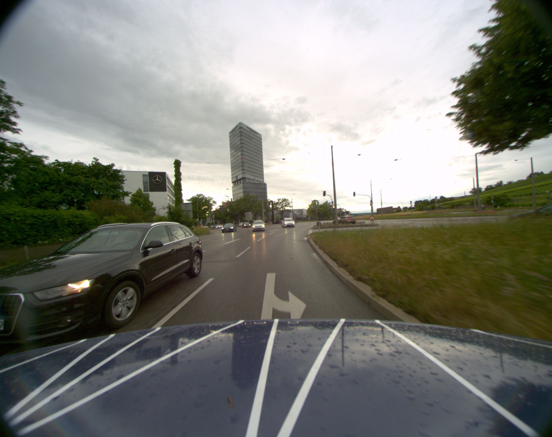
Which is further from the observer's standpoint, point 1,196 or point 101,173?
point 101,173

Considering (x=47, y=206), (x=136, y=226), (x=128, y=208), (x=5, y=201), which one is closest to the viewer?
(x=5, y=201)

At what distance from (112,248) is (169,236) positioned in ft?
4.24

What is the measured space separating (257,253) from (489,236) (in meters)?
8.22

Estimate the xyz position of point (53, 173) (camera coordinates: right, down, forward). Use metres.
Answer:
(-14.95, -2.98, 13.34)

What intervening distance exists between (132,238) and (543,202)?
8545cm

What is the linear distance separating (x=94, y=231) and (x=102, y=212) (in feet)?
5.58

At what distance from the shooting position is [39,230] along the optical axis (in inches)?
477

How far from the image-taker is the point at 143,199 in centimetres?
6543

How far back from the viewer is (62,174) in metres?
27.1

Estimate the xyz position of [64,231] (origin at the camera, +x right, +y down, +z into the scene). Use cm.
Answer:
(-1500, 90, 1401)

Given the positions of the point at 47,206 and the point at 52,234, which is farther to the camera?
the point at 47,206

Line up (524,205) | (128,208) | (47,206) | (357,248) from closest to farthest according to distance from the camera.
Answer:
(357,248)
(128,208)
(47,206)
(524,205)

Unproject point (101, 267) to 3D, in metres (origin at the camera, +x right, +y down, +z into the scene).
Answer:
(-2.70, 0.76, 3.05)

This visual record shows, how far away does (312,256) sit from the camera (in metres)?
8.42

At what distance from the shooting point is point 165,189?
74.1 metres

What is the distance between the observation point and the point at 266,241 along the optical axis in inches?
557

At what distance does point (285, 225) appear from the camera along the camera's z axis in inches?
1339

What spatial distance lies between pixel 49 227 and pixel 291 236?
1672 centimetres

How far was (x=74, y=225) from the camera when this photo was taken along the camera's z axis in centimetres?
1503

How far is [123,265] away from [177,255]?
1452 millimetres

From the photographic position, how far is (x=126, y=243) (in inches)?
184
